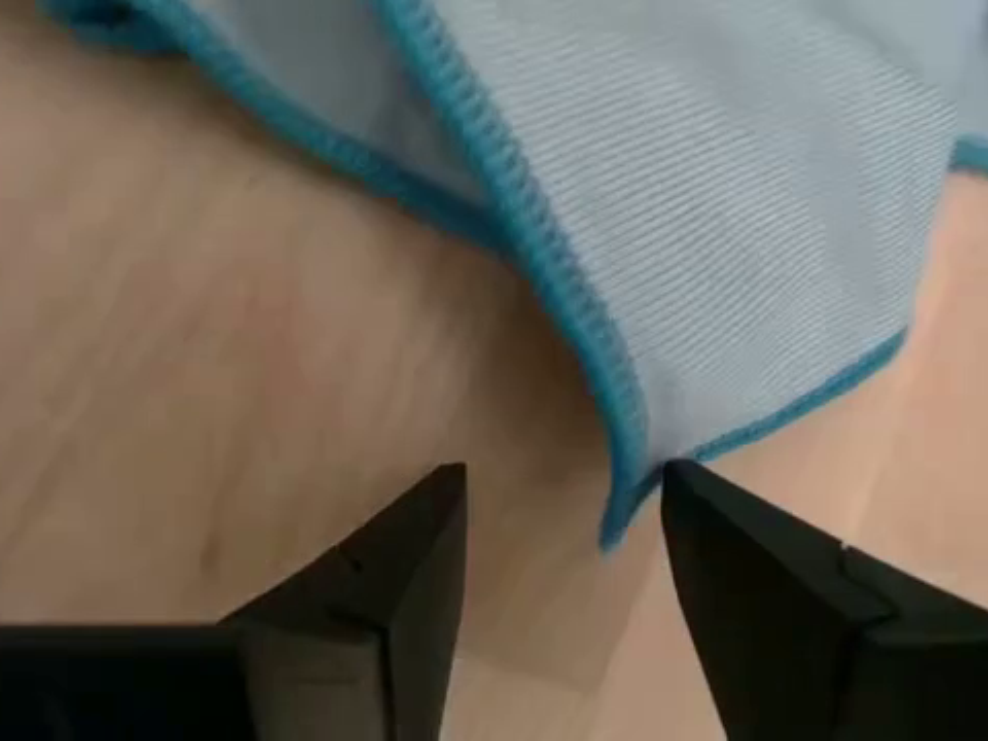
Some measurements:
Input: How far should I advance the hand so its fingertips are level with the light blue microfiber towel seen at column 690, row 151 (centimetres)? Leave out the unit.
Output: 1.8
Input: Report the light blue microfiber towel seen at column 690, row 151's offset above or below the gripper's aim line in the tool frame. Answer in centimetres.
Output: up 5.1
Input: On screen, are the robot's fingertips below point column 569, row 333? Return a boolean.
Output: true
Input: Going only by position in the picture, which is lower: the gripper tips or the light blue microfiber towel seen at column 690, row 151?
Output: the gripper tips
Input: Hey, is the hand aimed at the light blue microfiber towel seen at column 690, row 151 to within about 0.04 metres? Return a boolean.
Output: false
